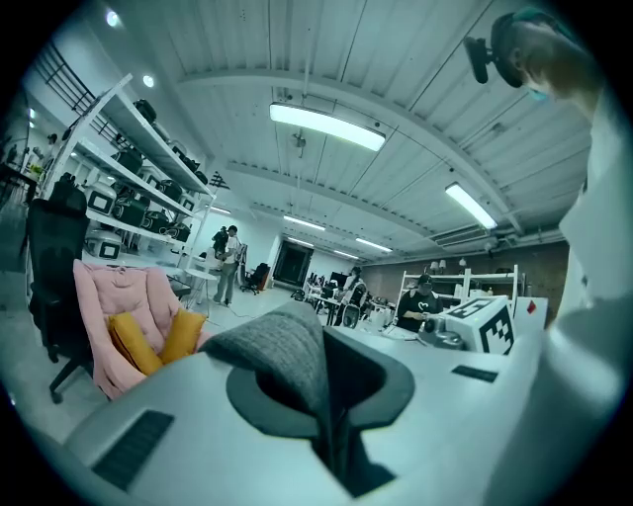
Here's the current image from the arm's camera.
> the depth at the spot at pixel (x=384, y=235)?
4.445 m
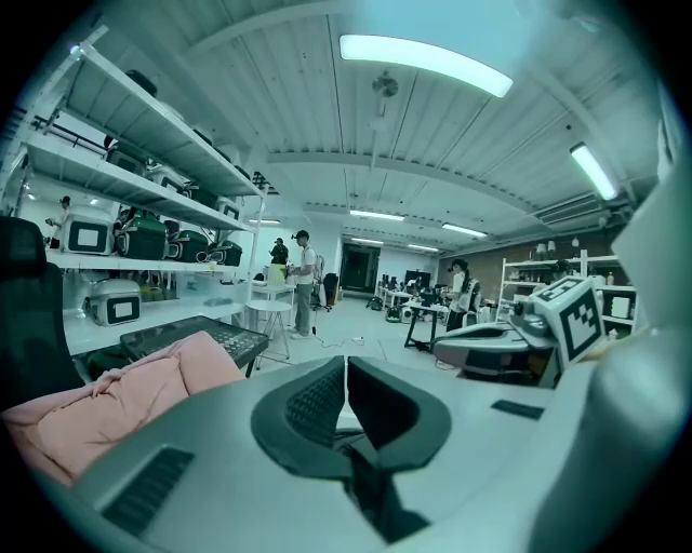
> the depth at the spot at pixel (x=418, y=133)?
1.560 m
